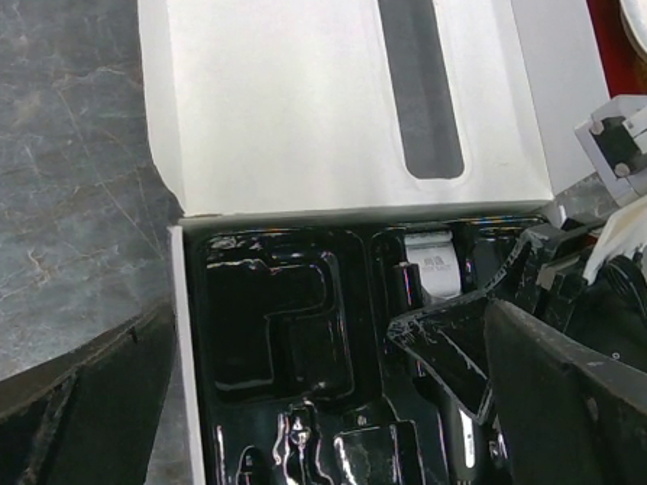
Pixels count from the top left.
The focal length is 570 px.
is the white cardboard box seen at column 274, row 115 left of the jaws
Yes.
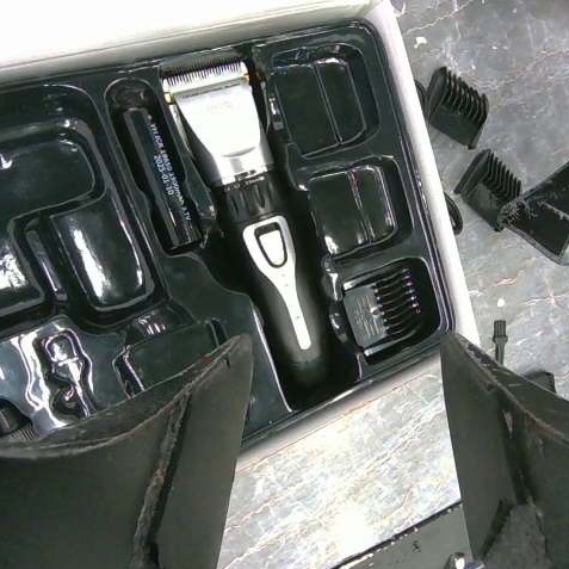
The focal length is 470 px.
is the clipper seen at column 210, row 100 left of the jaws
Yes.
